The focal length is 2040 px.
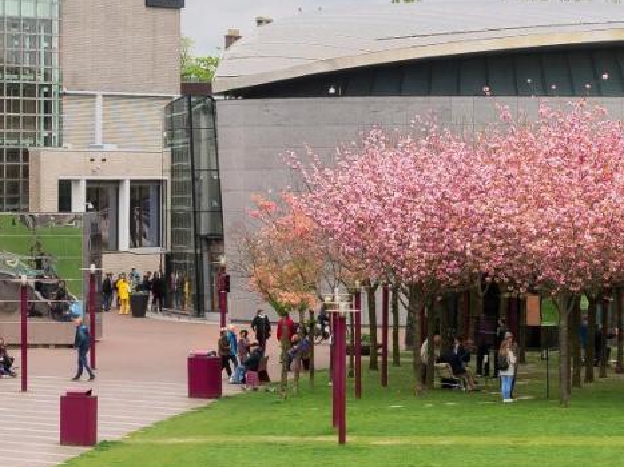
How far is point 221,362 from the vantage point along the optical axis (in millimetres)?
45158

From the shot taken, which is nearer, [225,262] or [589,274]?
[589,274]

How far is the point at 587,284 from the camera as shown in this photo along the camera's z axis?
45.4 meters

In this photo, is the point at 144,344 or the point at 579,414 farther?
the point at 144,344

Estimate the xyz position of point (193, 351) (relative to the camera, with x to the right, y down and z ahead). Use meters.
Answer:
(-3.31, 3.28, 56.73)

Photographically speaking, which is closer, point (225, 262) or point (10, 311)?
point (10, 311)

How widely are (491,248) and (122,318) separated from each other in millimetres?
29172

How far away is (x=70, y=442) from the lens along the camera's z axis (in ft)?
117

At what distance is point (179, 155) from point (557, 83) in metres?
14.0

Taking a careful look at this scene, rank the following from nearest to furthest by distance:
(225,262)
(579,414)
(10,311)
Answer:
(579,414) → (10,311) → (225,262)

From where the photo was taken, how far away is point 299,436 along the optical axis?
3720 cm

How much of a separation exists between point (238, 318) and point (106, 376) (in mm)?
22497

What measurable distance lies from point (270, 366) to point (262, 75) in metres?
20.4

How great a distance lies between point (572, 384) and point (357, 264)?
573cm

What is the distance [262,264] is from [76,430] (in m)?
19.0

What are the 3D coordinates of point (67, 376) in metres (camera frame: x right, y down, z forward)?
(-5.77, 3.39, 48.12)

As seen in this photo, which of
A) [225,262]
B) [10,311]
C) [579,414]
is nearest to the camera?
[579,414]

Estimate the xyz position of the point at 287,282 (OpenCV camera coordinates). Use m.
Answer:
(-0.63, 1.26, 52.90)

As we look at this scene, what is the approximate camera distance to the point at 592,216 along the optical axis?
4395cm

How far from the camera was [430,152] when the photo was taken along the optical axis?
55288 millimetres

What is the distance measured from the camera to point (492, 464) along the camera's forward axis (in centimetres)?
3282

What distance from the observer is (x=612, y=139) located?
50834 millimetres

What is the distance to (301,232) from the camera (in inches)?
2121
